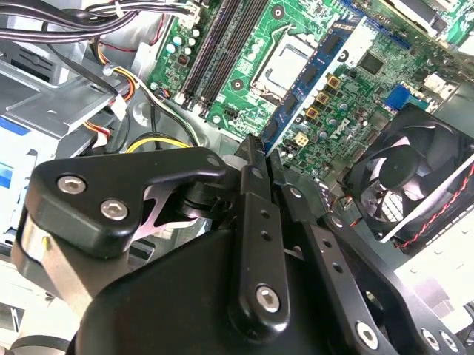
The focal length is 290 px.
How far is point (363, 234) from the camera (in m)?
0.270
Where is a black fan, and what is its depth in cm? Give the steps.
Pixel: (417, 151)
Endpoints: (360, 212), (444, 123)
Size in pixels = √((444 − 360)² + (212 − 123)²) = 122 px
Real size ≈ 9.3 cm
Depth = focal length × real size / size in pixels = 290 × 9.3 / 122 = 22.1 cm
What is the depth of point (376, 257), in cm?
11.0
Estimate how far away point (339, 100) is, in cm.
30.5
